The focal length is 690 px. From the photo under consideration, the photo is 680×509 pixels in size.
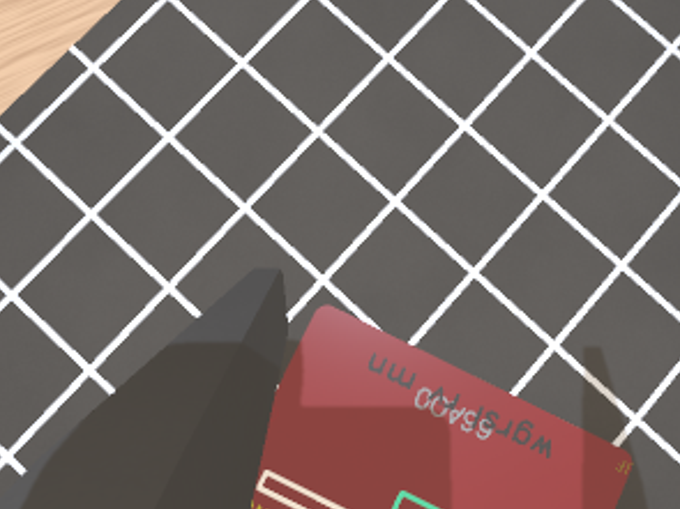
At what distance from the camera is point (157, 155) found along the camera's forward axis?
0.584 ft

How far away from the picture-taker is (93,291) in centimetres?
17.7

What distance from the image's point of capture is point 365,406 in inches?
6.77

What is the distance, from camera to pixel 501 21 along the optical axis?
0.175m

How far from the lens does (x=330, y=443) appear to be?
172 mm

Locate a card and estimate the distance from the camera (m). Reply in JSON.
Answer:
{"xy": [434, 487], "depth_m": 0.170}

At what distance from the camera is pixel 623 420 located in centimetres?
16.9

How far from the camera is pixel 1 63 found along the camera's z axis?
18.2 cm
